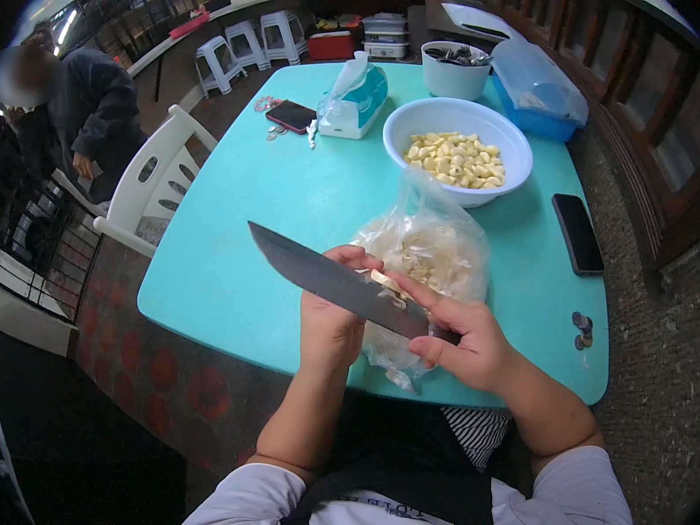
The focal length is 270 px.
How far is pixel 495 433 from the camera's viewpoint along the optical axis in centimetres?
34.1

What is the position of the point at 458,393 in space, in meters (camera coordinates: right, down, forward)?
(0.141, 0.171, 0.300)

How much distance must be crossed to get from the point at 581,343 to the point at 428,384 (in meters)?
0.261

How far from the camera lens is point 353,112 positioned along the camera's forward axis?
0.477 meters

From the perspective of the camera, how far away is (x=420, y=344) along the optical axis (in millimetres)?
196

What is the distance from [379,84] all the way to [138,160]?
0.646 meters

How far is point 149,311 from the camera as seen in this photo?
0.409 m

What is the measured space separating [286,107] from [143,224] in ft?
2.527

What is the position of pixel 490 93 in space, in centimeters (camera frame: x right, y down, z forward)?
(37.9, -46.6, 55.4)

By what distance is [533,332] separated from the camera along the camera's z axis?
316 millimetres

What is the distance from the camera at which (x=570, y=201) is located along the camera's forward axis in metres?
0.391

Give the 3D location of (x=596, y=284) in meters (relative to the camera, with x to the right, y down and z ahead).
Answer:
(0.425, 0.034, 0.317)

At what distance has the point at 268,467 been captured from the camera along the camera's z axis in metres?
0.229

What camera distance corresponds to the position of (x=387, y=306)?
0.203 meters

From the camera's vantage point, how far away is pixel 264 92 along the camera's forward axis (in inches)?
26.86
